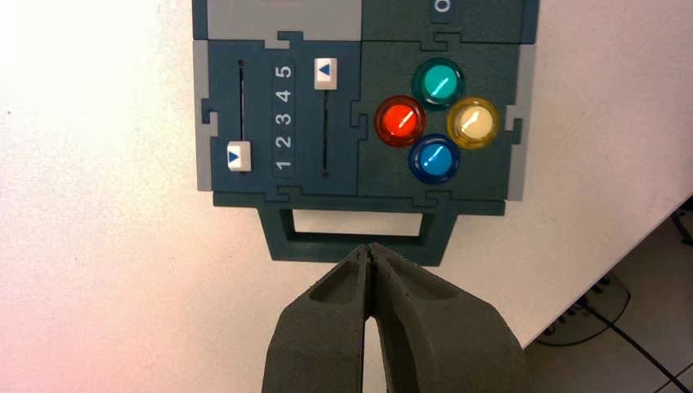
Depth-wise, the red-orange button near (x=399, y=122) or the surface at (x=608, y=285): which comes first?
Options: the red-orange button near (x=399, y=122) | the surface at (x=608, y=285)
the red-orange button near (x=399, y=122)
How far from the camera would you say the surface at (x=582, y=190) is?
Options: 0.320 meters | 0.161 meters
0.320 meters
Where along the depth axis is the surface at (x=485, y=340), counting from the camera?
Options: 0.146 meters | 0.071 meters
0.071 meters
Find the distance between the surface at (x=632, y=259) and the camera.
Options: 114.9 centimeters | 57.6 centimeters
57.6 centimeters
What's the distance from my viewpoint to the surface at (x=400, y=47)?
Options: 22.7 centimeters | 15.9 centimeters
22.7 centimeters
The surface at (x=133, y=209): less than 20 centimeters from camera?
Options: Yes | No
No
